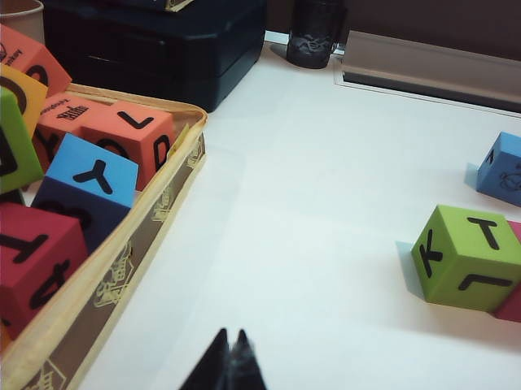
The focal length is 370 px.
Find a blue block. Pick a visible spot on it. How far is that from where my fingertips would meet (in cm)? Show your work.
Where the fingertips would meet: pixel (231, 343), depth ≈ 9.5 cm
Blue block: pixel (500, 170), depth ≈ 36.6 cm
Forward = object depth − fingertip depth = 36.6 − 9.5 = 27.1 cm
Right of the fingertips ≈ 23.8 cm
Down from the fingertips ≈ -6.3 cm
Total distance = √(forward² + right² + down²) = √(27.1² + 23.8² + (-6.3)²) = 36.6 cm
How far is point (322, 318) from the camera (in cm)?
24.2
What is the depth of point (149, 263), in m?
0.258
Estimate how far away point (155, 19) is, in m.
0.404
